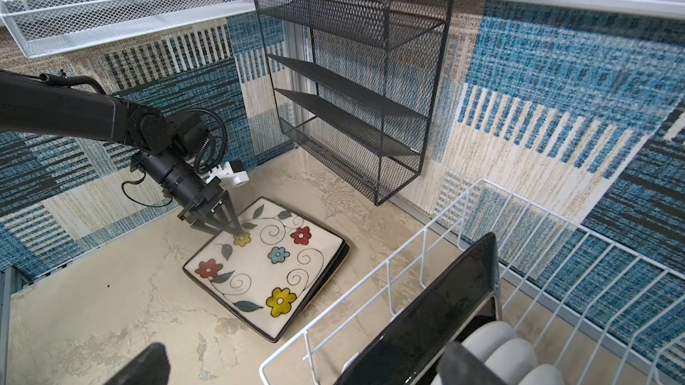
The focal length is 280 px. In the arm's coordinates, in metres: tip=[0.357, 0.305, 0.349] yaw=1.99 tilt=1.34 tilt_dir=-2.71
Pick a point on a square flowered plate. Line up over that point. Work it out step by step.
Square flowered plate: pixel (263, 272)
Going straight down, the gripper lands: below the image
Error right in the image ≈ -0.096 m
Error up in the image ≈ 0.273 m
Image right, in the arm's axes = (cos(yaw), sin(yaw)) = (cos(1.99), sin(1.99)) = (-0.407, 0.913)
Image up, in the arm's axes = (-sin(yaw), cos(yaw)) = (-0.913, -0.407)
Move = error right × image right + error up × image up = -0.096 × (-0.407, 0.913) + 0.273 × (-0.913, -0.407) = (-0.210, -0.199) m
Goal = tip + move = (0.357, 0.305) + (-0.210, -0.199) = (0.147, 0.106) m
Length of the move = √((-0.210)² + (-0.199)²) = 0.289 m
Already lined up (within 0.02 m)? 0.289 ≥ 0.02, so no
